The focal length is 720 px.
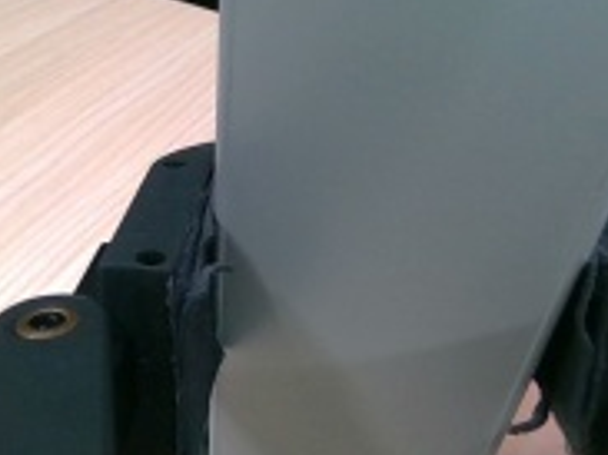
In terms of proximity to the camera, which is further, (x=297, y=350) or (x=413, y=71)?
(x=297, y=350)

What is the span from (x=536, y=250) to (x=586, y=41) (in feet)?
0.081

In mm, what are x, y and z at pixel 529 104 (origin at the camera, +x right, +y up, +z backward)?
(22, 12, -70)

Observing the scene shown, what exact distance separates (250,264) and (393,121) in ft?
0.088

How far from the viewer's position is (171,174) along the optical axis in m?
0.099

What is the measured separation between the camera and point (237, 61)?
0.241 feet

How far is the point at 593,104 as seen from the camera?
6.9cm

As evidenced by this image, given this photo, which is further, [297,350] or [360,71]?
[297,350]

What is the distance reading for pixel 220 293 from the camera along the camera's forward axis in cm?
9.4

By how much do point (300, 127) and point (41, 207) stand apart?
1.191 ft

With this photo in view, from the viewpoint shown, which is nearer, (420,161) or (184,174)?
(420,161)

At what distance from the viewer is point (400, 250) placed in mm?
83

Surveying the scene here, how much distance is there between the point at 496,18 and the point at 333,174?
24 millimetres

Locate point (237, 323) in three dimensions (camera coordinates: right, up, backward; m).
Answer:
(-0.009, -0.012, -0.096)

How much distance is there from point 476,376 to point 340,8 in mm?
50

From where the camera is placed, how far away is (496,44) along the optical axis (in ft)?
0.220

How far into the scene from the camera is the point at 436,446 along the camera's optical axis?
0.338 feet

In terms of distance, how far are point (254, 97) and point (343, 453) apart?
0.060 metres

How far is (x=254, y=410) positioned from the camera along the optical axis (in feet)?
0.356

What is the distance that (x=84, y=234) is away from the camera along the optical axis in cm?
39.5

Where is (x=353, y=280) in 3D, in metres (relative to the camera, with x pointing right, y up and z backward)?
(0.006, -0.006, -0.087)
